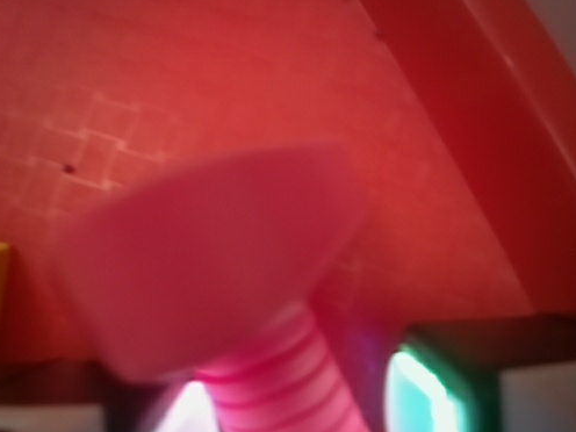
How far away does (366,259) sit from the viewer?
0.07m

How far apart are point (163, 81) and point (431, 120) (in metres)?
0.05

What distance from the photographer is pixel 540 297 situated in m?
0.07

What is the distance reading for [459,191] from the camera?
0.240ft

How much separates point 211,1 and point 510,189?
7.0 centimetres

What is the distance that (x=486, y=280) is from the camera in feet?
0.23

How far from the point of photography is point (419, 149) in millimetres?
74

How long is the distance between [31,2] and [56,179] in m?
0.04

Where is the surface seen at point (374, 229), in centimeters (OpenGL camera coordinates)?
(1.6, -0.2, -7.1)

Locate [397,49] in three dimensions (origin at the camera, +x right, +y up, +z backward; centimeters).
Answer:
(2.2, 3.4, -7.9)

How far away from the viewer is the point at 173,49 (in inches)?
3.04

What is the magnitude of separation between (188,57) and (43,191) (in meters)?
0.04

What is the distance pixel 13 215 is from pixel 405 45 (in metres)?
0.08

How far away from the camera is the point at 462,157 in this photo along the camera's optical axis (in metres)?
0.07

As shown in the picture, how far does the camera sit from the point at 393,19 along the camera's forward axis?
0.08 meters

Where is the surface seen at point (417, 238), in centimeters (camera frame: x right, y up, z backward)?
(2.4, -0.4, -7.1)

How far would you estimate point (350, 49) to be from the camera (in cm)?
7.8
